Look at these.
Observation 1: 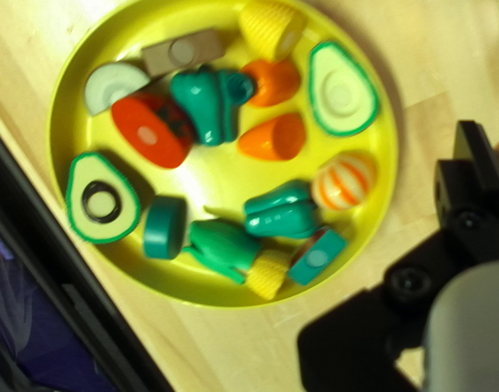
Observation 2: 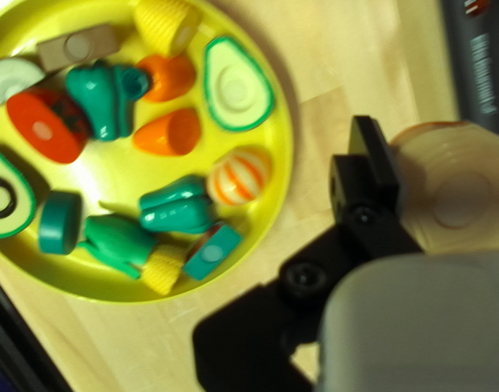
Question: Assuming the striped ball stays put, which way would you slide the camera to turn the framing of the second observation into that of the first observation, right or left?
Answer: left

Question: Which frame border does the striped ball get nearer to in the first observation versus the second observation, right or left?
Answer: right

